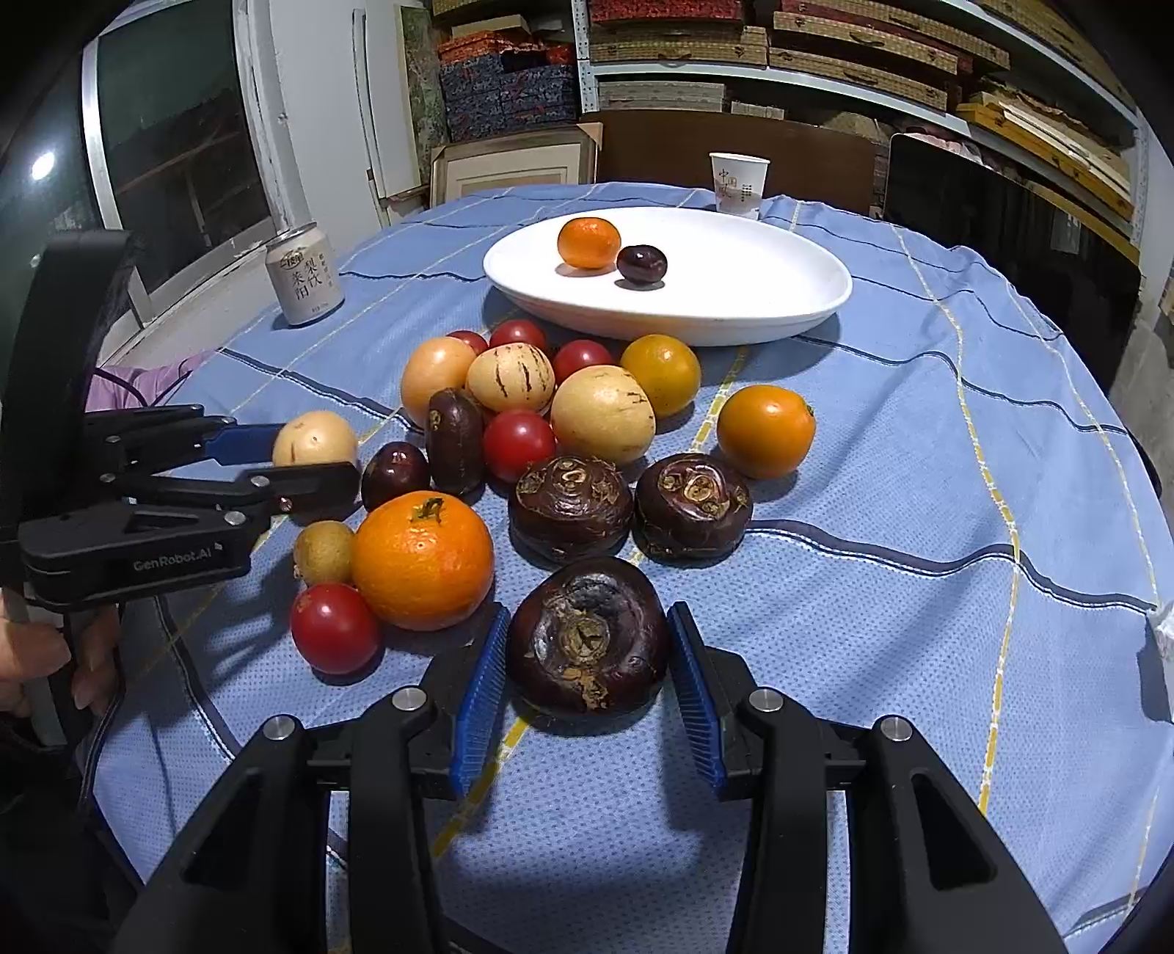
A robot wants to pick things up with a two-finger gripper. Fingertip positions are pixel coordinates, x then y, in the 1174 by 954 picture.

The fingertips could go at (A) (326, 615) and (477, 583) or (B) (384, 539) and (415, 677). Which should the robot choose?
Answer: B

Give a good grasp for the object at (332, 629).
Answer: [[347, 558], [495, 679]]

